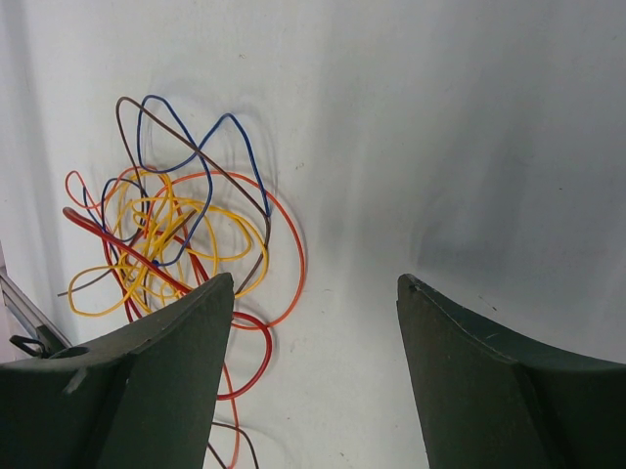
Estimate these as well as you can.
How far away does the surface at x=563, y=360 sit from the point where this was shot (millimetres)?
67mm
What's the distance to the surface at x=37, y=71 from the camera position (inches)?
14.6in
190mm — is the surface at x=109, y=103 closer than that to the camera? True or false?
false
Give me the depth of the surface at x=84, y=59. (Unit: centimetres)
30.4cm
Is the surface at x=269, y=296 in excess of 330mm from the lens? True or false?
false
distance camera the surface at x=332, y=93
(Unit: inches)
6.6in
